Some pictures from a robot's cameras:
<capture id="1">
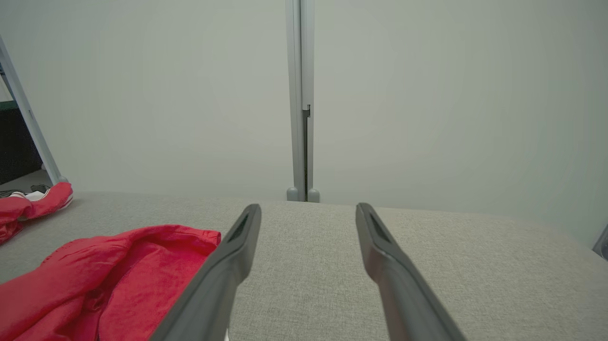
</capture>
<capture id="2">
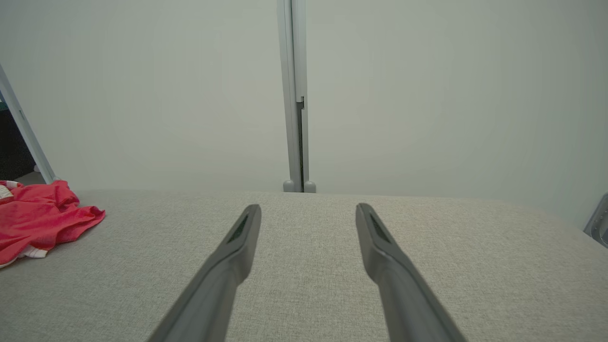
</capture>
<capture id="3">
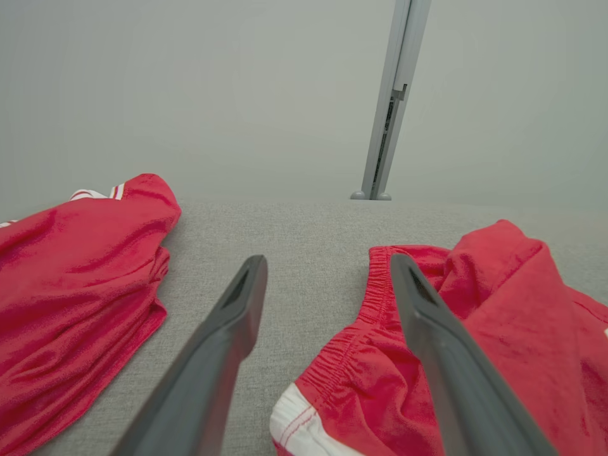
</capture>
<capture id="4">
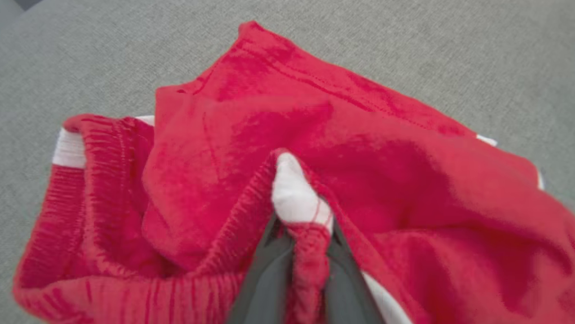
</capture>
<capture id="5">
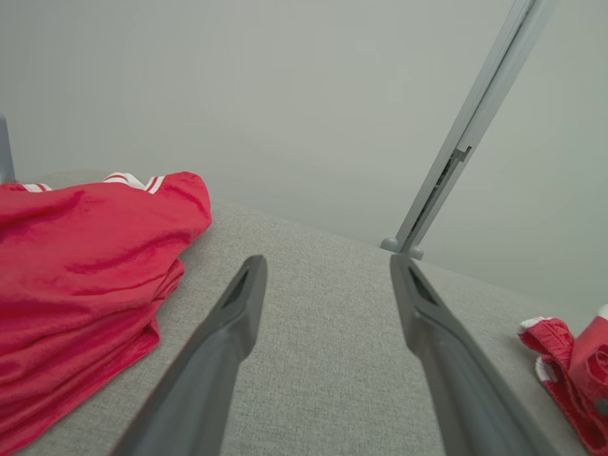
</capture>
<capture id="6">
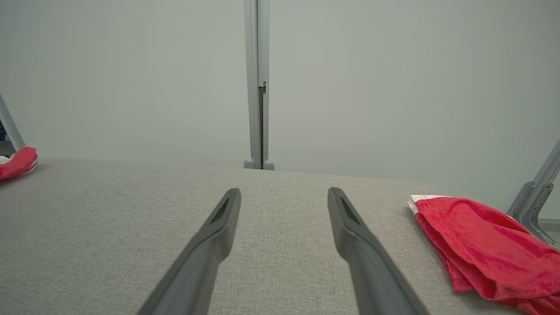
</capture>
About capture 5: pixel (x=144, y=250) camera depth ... 220 millimeters
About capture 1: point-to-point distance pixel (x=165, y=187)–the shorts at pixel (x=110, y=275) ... 735 millimeters
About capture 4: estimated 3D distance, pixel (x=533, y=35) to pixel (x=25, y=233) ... 318 millimeters
